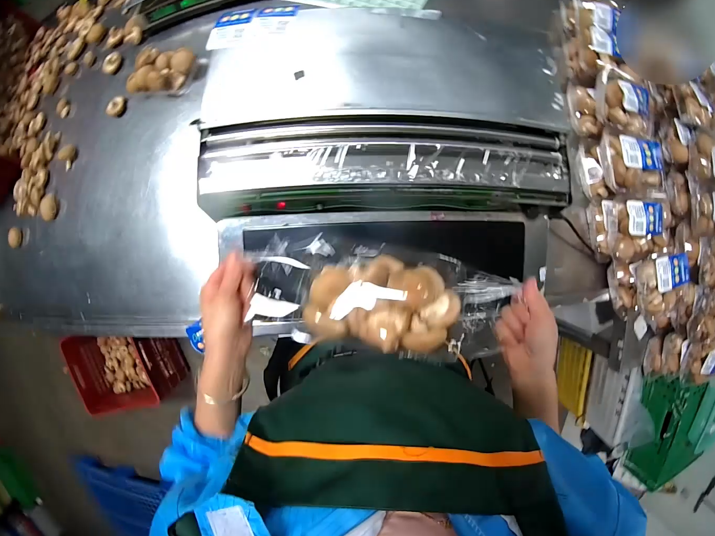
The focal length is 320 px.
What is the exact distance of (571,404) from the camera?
1.275 m

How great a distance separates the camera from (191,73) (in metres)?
0.482

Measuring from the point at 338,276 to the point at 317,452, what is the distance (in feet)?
0.600

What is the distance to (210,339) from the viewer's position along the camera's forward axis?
312 mm

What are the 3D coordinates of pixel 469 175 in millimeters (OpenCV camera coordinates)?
(131, -111, 357)

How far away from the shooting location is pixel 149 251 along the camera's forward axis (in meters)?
0.531

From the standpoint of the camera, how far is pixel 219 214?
398mm

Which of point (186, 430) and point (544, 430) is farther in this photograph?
point (186, 430)

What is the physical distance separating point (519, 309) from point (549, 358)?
68 mm

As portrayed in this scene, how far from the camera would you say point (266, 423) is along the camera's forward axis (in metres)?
0.229

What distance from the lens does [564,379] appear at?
1.361 meters

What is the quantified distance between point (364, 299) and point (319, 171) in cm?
15.4

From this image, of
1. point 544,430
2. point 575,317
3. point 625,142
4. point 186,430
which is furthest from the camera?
point 575,317

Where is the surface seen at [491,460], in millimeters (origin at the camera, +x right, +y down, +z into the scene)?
(88, 133, 179)

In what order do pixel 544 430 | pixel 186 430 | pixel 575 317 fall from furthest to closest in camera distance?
1. pixel 575 317
2. pixel 186 430
3. pixel 544 430

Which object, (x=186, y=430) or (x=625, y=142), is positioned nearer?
(x=186, y=430)

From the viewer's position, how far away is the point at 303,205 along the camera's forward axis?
0.396 meters

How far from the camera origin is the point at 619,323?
1.870ft

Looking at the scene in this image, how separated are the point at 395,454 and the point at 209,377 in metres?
0.226

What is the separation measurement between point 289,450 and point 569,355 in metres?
1.631

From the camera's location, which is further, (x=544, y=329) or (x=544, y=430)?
(x=544, y=329)

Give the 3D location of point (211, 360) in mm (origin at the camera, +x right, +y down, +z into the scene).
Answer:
(-159, 97, 312)

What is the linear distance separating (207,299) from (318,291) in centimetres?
12.5
